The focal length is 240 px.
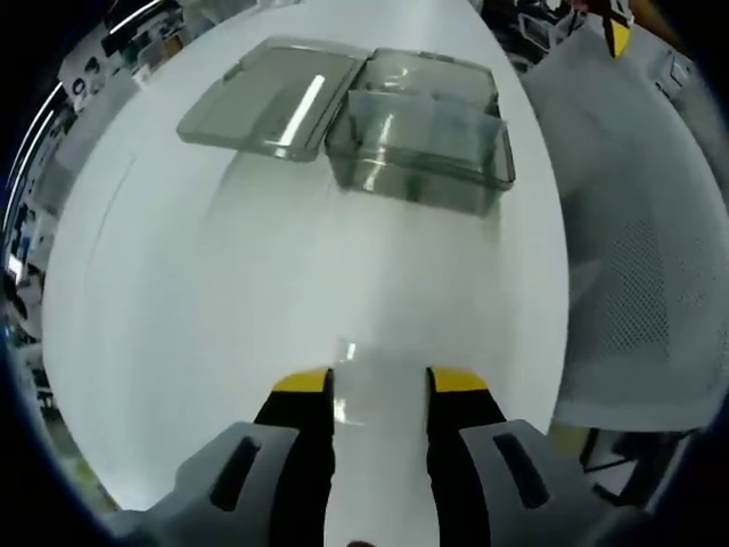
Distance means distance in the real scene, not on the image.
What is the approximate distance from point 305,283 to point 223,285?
0.07 meters

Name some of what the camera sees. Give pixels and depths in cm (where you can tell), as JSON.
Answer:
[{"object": "thin clear divider", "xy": [382, 416]}, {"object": "white table", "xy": [205, 318], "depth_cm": 14.6}, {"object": "chair", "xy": [638, 262]}, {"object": "smoky clear plastic box", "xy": [422, 141]}]

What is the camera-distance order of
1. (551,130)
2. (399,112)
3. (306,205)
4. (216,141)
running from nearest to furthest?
(216,141) → (399,112) → (306,205) → (551,130)

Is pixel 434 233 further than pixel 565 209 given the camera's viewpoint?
No

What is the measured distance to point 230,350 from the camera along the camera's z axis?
0.460 feet

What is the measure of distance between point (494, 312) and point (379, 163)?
12.0 centimetres

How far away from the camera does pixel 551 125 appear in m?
0.21

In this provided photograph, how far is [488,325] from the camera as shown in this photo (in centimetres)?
14.5

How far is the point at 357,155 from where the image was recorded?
12.8 centimetres

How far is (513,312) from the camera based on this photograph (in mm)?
147

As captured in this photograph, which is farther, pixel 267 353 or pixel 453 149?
pixel 453 149

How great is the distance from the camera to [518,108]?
212mm

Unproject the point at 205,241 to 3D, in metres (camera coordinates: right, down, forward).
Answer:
(-0.140, -0.020, 0.164)

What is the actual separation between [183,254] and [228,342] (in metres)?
0.09

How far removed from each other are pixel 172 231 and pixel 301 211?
138 mm

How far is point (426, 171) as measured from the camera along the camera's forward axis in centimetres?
12.8

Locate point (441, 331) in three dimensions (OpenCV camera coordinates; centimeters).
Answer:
(4.2, 4.1, 14.5)

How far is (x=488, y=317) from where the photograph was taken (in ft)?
0.48
